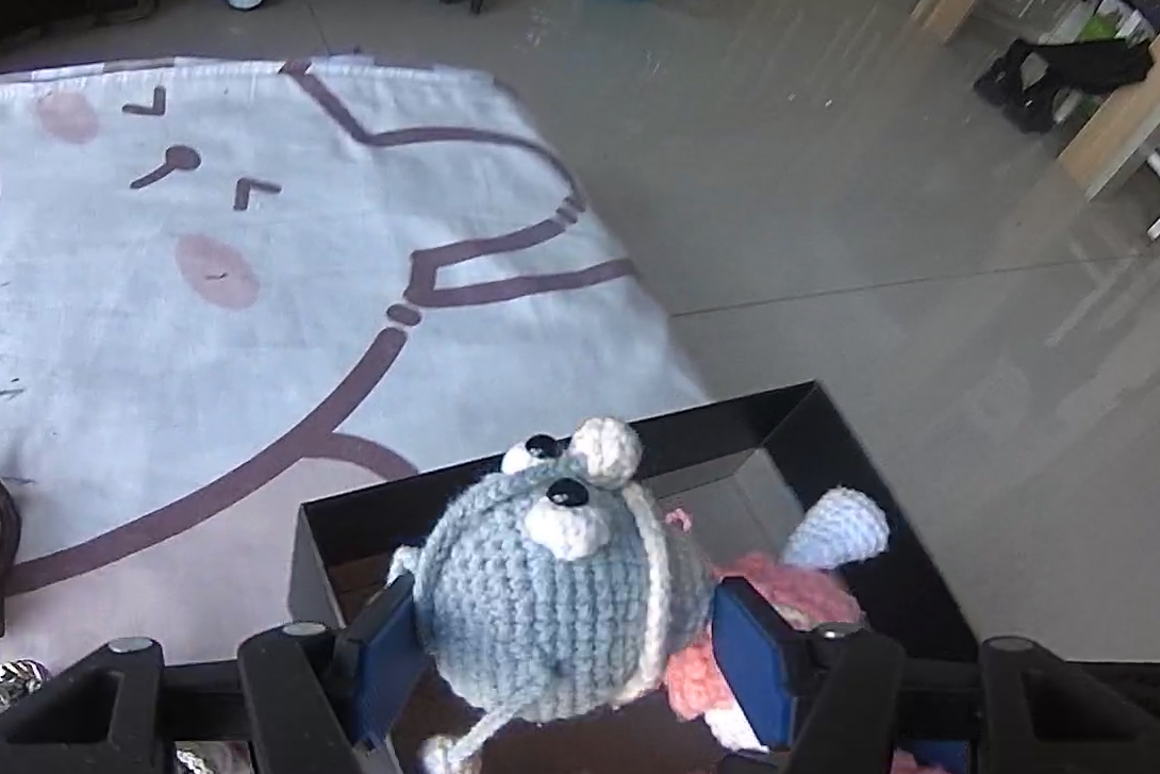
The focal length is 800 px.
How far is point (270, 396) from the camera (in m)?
0.28
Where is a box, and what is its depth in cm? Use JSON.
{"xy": [747, 461], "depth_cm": 32.7}
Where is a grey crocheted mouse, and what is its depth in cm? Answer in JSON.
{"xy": [559, 596], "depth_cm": 13.3}
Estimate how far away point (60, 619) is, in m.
0.21
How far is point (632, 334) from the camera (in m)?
0.37
